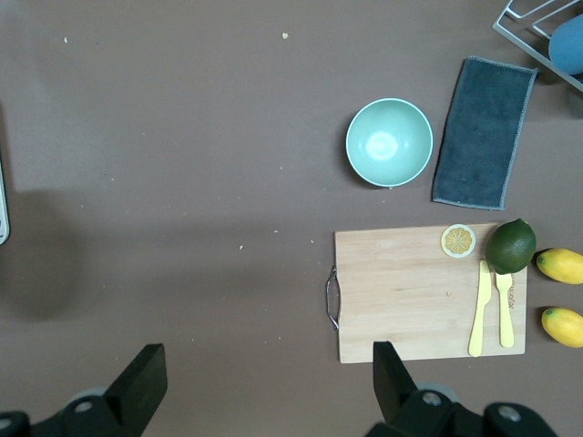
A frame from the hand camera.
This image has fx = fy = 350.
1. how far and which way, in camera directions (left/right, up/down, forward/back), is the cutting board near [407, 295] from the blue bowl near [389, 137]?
Right 4.0 cm / down 26.5 cm / forward 3.3 cm.
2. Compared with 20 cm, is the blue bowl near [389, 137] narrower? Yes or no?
Yes.
